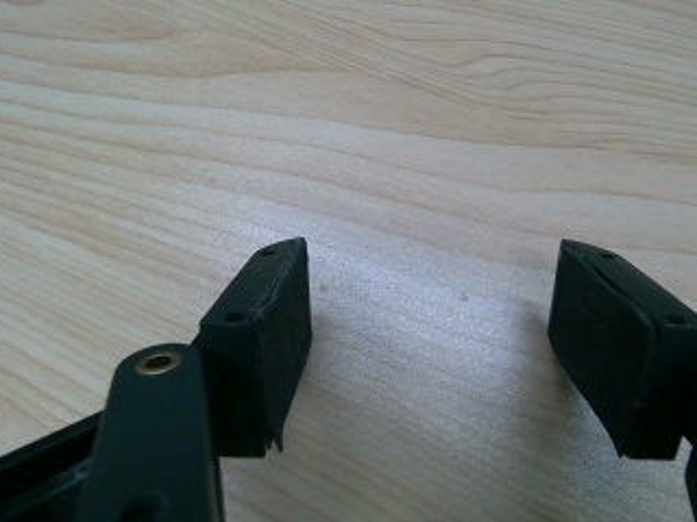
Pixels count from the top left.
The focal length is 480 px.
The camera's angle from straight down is 30°.
